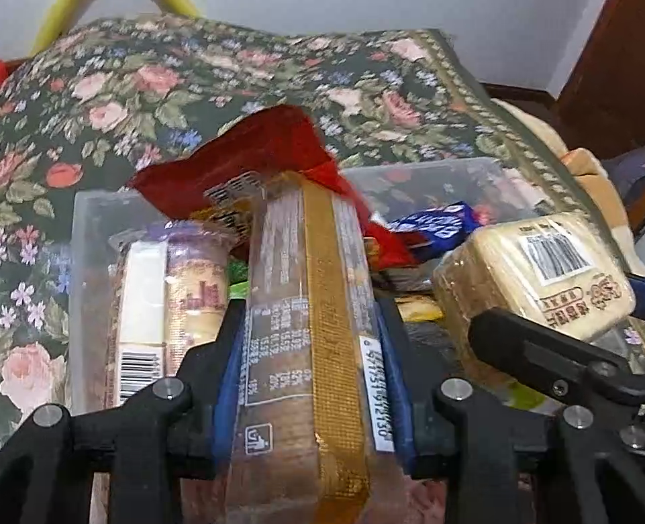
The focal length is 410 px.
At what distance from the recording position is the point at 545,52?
5.697 feet

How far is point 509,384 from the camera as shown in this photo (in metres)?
0.131

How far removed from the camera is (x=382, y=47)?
499 mm

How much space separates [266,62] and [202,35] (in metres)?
0.115

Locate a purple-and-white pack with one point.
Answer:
(174, 296)

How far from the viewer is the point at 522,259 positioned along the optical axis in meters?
0.135

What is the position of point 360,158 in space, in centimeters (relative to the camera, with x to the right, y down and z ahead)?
(3.2, -8.6, 33.6)

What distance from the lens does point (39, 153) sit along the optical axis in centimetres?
25.5

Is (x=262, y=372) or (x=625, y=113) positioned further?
(x=625, y=113)

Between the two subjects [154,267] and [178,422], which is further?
[154,267]

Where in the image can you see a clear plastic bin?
[93,255]

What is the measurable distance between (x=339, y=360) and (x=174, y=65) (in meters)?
0.379

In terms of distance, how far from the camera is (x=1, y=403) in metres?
0.168

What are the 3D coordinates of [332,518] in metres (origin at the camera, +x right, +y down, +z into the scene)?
(0.002, 0.059, 0.081)

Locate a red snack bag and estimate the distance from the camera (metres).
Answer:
(247, 162), 0.140 metres

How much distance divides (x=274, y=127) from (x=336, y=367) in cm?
8.2

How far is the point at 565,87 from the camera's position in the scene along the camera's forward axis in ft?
5.973

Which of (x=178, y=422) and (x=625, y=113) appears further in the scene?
(x=625, y=113)

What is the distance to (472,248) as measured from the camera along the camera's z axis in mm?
139

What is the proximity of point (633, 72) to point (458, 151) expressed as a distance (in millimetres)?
1861
